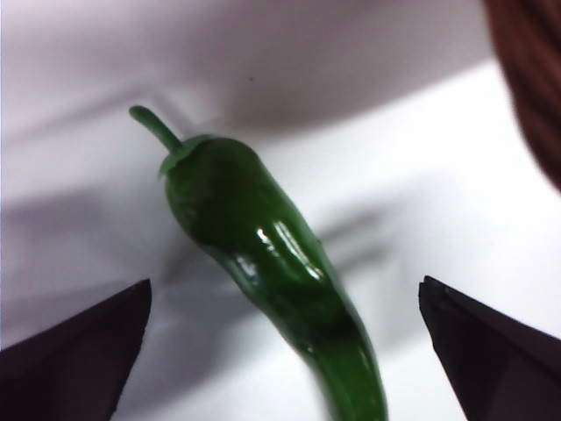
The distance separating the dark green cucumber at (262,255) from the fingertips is 2 centimeters.
